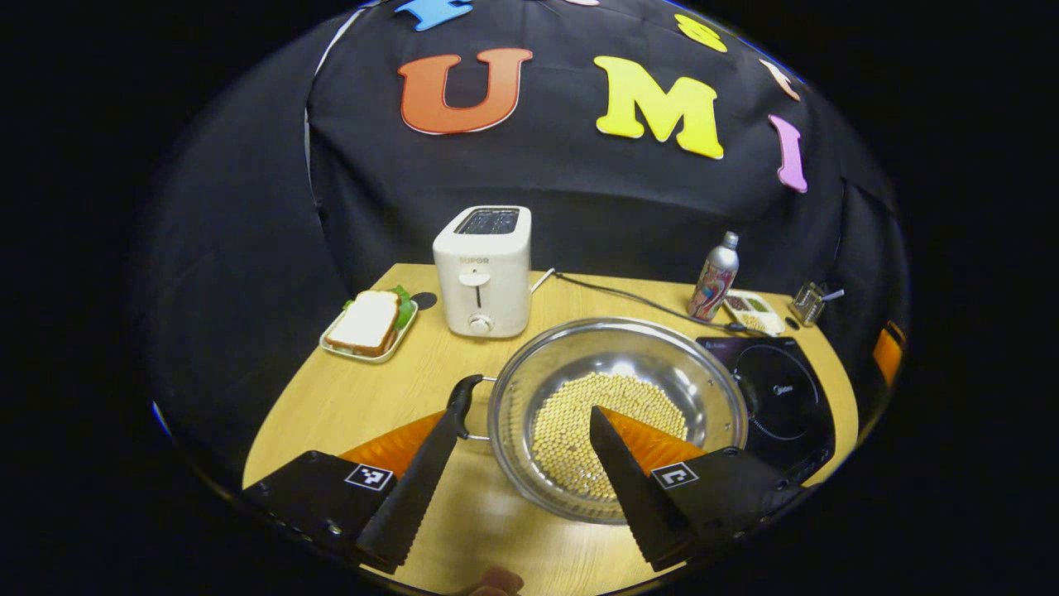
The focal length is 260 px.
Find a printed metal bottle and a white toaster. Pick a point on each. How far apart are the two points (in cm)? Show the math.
Printed metal bottle: at (722, 259), depth ≈ 33.9 cm
White toaster: at (483, 241), depth ≈ 30.9 cm
Difference across the image ≈ 36.8 cm
Depth difference = 33.9 − 30.9 = 3.0 cm
Distance = √(difference across the image² + depth difference²) = √(36.8² + 3.0²) = 36.9 cm
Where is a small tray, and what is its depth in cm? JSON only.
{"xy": [340, 350], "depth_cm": 31.0}
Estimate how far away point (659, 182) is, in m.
0.500
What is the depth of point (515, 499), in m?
0.185
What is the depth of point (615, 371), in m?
0.309
